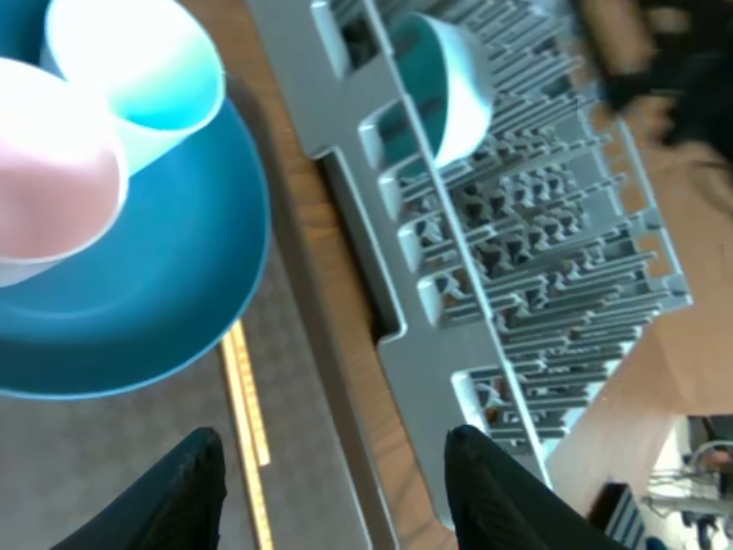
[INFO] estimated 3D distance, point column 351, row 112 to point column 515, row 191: 30.4 cm
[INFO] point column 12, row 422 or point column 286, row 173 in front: point column 12, row 422
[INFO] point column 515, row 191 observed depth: 59.4 cm
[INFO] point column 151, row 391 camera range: 26.2 cm
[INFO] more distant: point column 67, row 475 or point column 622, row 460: point column 622, row 460
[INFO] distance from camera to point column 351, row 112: 35.2 cm
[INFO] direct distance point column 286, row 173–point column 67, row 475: 23.6 cm
